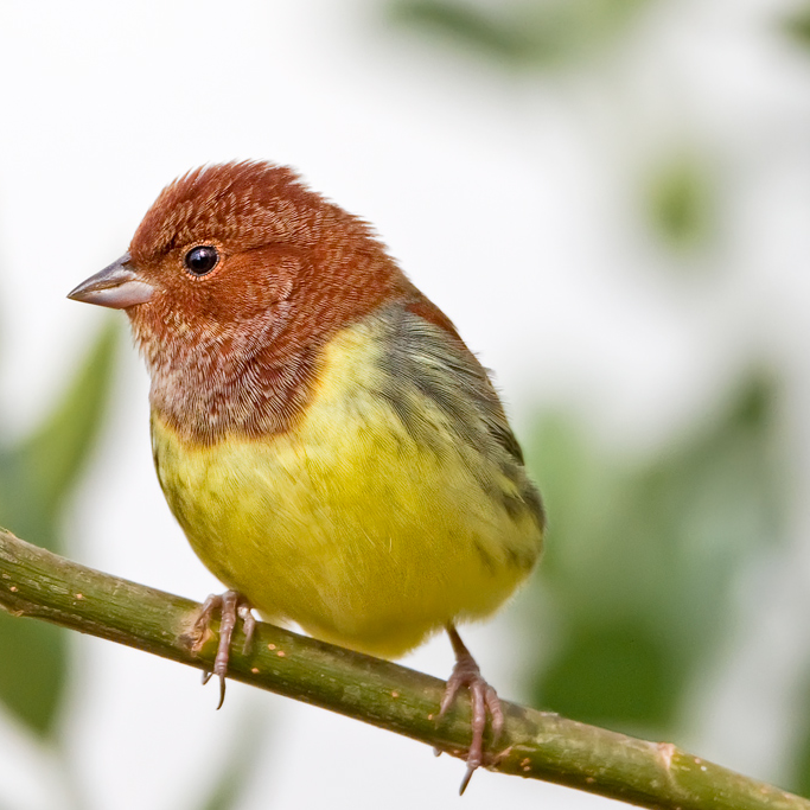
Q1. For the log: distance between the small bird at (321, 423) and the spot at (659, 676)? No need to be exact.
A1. 5 centimeters

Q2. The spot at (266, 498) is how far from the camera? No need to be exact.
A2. 23 centimeters

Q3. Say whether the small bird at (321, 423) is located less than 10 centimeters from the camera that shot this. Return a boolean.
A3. false

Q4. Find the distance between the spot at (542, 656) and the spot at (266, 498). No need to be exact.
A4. 4 centimeters

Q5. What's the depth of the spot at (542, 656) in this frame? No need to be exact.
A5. 23 centimeters

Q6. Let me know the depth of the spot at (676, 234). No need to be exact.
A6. 26 centimeters

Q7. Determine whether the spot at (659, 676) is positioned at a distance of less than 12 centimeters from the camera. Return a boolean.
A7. false

